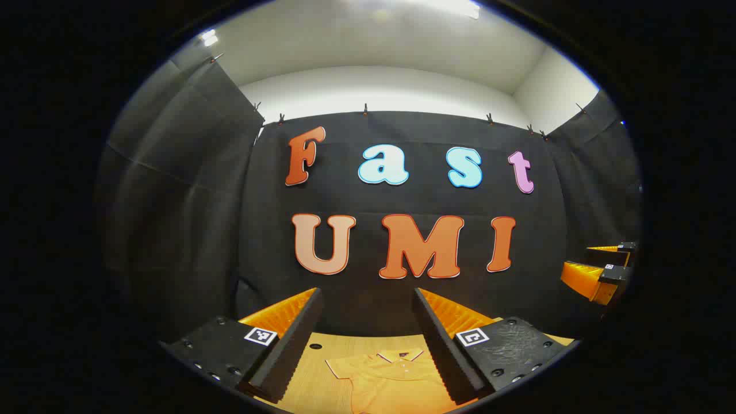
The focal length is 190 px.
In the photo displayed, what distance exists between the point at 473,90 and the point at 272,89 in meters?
1.614

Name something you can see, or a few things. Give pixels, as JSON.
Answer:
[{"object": "worktop", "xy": [313, 380]}]

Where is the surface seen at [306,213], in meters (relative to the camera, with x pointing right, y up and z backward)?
(-0.291, -0.010, -0.819)

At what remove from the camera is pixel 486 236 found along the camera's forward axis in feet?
2.226

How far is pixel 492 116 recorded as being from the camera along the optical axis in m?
0.848

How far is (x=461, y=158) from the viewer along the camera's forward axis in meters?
0.785

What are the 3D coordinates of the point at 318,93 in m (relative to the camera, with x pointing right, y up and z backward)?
(-0.366, 0.978, -1.051)

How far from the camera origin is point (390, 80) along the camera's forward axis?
1050 millimetres

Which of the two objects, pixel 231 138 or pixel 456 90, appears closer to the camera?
pixel 231 138

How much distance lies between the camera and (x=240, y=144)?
827 mm

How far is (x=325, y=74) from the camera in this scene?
1069mm

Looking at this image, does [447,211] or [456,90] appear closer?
[447,211]

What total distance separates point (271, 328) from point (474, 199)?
857 mm

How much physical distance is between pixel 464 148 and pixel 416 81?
0.804 meters

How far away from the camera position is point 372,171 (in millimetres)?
817

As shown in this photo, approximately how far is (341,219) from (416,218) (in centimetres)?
32.5

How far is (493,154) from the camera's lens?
742 millimetres

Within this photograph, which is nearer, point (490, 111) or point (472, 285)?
point (472, 285)
